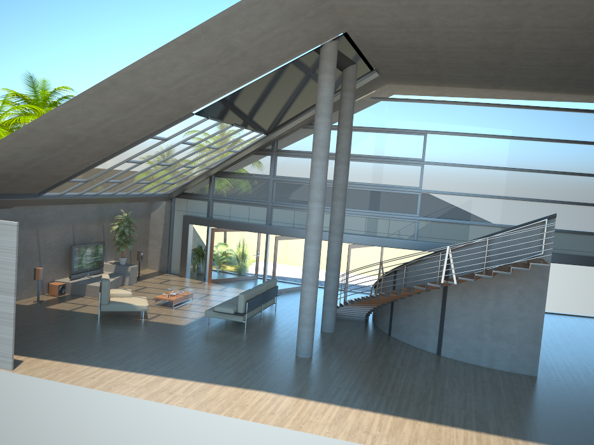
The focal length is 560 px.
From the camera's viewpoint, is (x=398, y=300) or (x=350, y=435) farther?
(x=398, y=300)

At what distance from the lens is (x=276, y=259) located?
1890 cm

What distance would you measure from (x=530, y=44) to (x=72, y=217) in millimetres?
13510

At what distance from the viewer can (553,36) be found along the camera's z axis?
1104cm

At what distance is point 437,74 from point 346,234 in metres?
5.69

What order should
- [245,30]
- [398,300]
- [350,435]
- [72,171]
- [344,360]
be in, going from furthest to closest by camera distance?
1. [398,300]
2. [72,171]
3. [344,360]
4. [245,30]
5. [350,435]

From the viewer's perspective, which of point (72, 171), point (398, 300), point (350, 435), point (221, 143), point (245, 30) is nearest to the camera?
point (350, 435)

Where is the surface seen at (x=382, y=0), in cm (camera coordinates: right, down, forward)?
(147, -383, 976)

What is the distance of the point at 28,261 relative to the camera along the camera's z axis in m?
15.8

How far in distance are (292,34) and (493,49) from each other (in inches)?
184

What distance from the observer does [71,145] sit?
11.9 meters

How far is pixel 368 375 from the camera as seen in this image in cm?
1169

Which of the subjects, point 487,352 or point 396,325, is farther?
point 396,325

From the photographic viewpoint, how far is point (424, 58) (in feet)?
45.5

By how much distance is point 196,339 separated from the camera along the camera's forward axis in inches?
521

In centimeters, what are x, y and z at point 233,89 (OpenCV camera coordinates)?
(-140, -296, 1255)

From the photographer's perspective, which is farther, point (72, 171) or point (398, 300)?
point (398, 300)

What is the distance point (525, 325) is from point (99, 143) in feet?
33.5

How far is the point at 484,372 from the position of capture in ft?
40.8

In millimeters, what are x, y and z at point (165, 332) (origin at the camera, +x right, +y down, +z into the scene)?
(-3181, 2653, 13659)

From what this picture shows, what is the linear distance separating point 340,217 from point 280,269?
520cm

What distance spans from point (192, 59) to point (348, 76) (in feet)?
17.2

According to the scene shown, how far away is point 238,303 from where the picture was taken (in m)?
14.4
